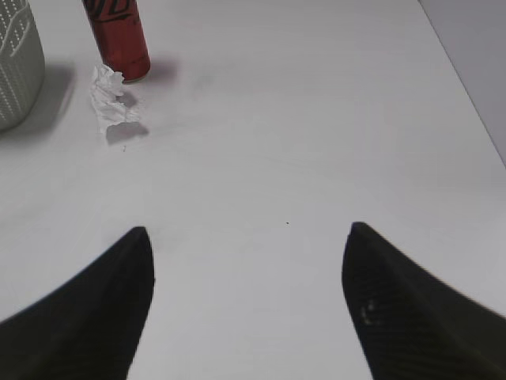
Prompt: Do we move right or left to line up with the basket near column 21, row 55?
Response: Left.

Prompt: What's the approach-axis offset to the basket from the fingertips?
Response: Roughly 360 millimetres.

